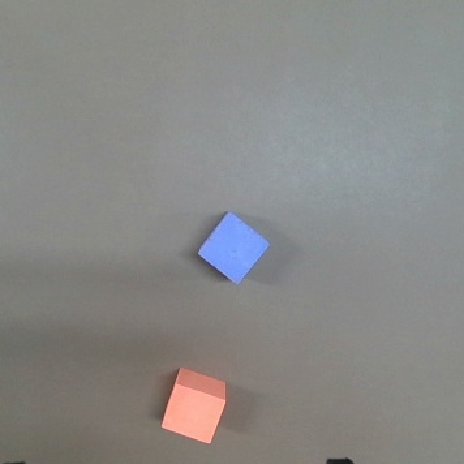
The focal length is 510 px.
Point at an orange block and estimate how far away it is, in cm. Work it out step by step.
Position in the image: (193, 406)
Edge pixels: (185, 435), (205, 376)
Apparent size = √((205 − 185)² + (435 − 376)²) = 62 px
Actual size ≈ 7.5 cm
Distance from the camera = focal length × actual size ÷ apparent size = 510 × 7.5 ÷ 62 = 61.7 cm
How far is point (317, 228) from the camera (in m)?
0.614
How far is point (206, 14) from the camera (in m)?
0.578
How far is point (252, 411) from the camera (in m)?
0.658
